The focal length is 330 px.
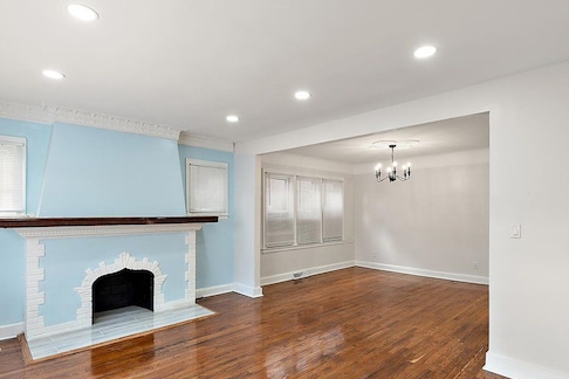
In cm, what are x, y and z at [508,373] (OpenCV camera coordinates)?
(191, 157, 270)

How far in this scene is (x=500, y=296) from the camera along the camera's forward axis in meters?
2.82

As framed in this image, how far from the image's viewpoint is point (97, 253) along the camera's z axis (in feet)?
13.1

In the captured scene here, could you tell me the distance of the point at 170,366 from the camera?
292 cm

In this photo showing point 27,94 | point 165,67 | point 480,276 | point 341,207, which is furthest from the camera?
point 341,207

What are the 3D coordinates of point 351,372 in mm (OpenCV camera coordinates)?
(593, 1613, 2788)

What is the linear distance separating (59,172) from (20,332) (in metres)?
1.89

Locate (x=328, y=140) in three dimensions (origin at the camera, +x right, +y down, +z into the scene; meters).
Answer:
(0.58, -0.63, 4.39)

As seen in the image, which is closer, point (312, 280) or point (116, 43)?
point (116, 43)

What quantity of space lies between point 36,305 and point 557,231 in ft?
16.5

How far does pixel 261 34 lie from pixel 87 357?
333cm

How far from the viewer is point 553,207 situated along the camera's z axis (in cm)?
260

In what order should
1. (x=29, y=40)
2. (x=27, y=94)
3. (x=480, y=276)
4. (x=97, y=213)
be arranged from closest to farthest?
(x=29, y=40), (x=27, y=94), (x=97, y=213), (x=480, y=276)

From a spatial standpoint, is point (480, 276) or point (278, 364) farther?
point (480, 276)

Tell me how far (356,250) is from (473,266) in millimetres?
2681

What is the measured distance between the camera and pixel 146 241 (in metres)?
4.41

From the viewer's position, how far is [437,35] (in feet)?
7.34

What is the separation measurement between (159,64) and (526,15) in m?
2.51

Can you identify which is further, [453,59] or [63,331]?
[63,331]

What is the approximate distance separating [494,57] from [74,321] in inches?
193

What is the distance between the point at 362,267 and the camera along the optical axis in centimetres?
796

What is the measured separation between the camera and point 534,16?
203 centimetres

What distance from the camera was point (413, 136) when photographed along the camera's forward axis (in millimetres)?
5072
